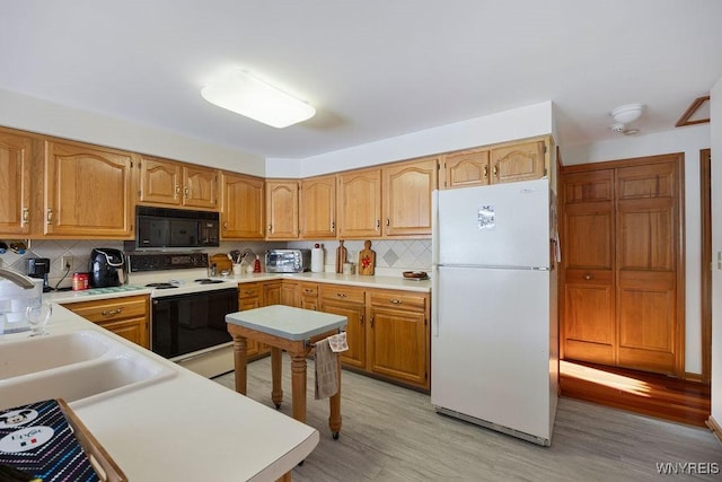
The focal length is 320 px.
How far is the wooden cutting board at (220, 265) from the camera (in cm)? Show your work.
Endpoints: (209, 264), (233, 264)
True size ~ 27.1 cm
Size in the image = 233 - 209 = 24 px
Distance from the camera = focal length * true size / size in the image = 320 * 27.1 / 24 = 361.3 cm
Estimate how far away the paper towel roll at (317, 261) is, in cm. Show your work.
Endpoints: (318, 247), (317, 272)
True size ~ 31.3 cm
Size in the image = sqrt((318 - 317)**2 + (272 - 247)**2) = 25 px
Distance from the camera = focal length * true size / size in the image = 320 * 31.3 / 25 = 400.6 cm
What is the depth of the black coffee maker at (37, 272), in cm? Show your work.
Endpoints: (43, 257), (43, 291)
True size ~ 25.1 cm
Size in the image = 291 - 257 = 34 px
Distance from the camera = focal length * true size / size in the image = 320 * 25.1 / 34 = 236.2 cm
